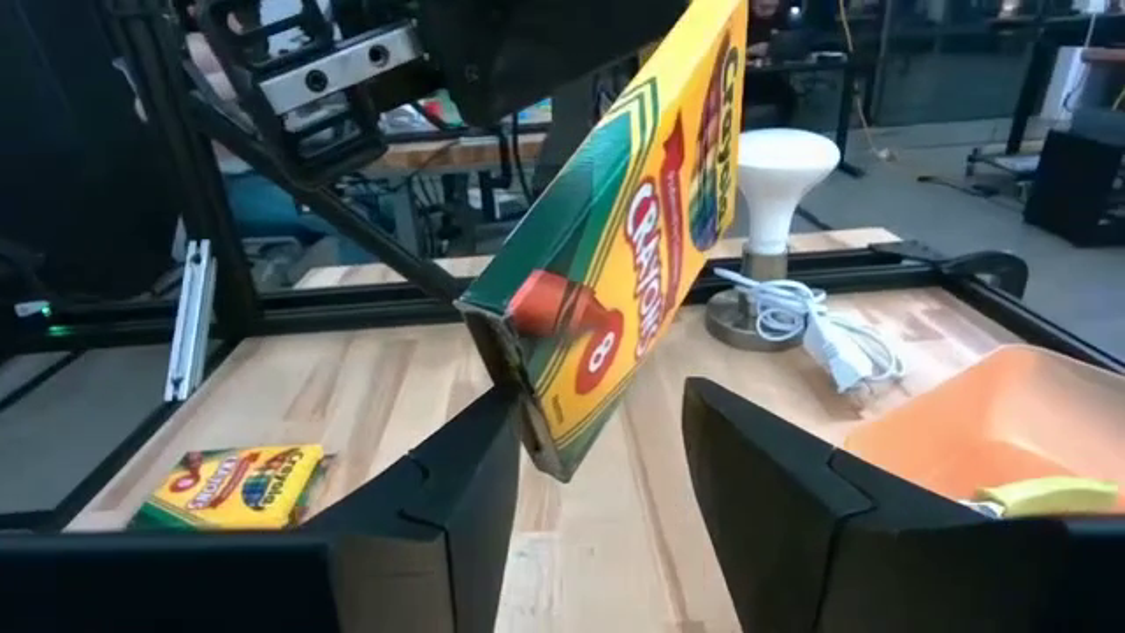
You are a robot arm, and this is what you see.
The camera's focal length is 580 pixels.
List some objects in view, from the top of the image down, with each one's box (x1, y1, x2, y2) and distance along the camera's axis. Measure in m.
lamp with white bulb: [707, 128, 840, 352], 0.444 m
silver metal bracket: [163, 239, 216, 403], 0.507 m
white power cord: [715, 269, 905, 392], 0.432 m
orange plastic bin: [844, 345, 1125, 499], 0.360 m
yellow banana: [974, 477, 1118, 519], 0.308 m

